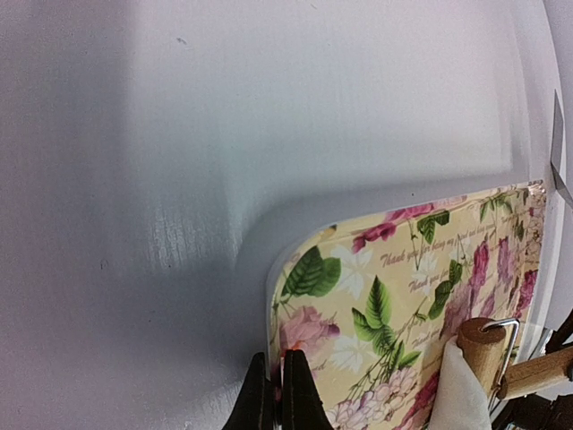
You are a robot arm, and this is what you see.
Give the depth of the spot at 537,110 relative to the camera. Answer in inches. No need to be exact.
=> 9 inches
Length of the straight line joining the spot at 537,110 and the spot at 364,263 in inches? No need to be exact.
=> 12 inches
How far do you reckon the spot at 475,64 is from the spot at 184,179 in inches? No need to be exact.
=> 7 inches
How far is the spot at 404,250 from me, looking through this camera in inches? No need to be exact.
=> 5 inches
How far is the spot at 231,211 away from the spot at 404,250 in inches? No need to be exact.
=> 3 inches
